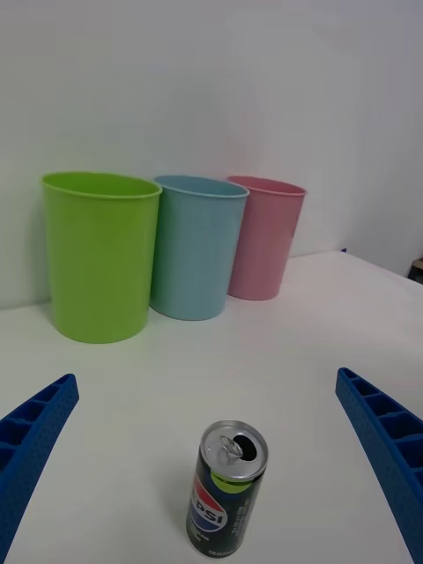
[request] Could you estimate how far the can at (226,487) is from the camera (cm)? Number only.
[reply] 24.3
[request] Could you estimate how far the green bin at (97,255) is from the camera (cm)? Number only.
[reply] 45.4
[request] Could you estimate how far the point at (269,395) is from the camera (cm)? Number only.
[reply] 46.1
